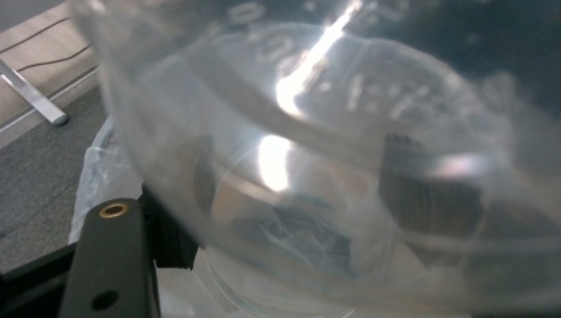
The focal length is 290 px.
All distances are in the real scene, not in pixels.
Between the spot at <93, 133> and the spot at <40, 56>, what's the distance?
71.4 cm
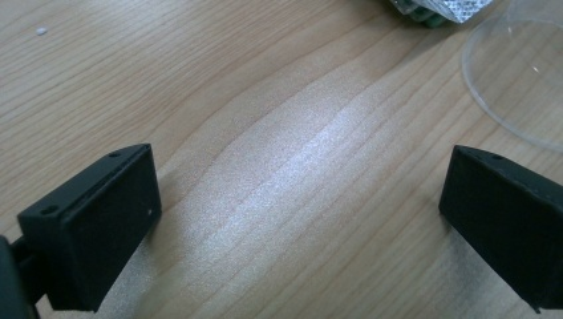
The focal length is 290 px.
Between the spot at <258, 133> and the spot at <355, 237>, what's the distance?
5.0 cm
